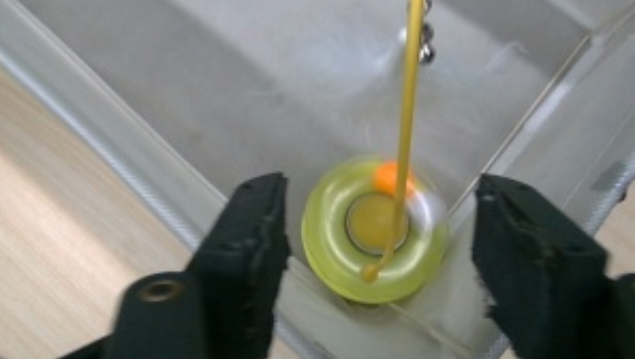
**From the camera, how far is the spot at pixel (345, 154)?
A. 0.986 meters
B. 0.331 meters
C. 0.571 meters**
B

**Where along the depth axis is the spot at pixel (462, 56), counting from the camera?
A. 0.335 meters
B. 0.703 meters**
A

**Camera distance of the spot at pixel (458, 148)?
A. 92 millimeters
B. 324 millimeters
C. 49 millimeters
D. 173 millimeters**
B

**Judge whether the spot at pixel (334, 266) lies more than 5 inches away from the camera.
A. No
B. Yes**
B

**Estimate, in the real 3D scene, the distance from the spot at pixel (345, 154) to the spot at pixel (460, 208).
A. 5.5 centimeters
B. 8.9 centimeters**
B

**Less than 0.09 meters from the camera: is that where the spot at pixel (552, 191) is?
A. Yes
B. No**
B

